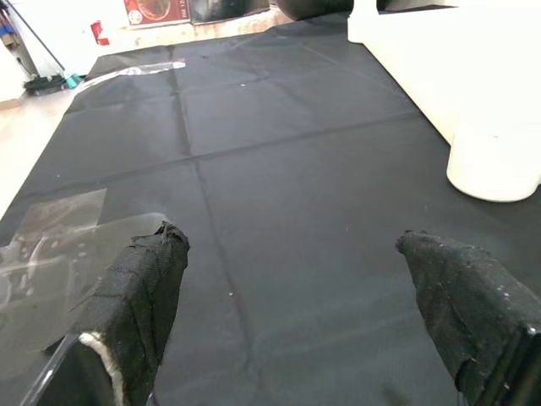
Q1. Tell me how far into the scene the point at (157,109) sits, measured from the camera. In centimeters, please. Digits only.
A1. 42.3

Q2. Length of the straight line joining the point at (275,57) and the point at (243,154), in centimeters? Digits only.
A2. 31.7

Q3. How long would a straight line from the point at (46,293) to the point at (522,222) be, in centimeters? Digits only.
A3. 29.4

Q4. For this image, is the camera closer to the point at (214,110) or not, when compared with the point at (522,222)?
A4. no

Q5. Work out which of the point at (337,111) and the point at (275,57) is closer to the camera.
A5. point at (337,111)

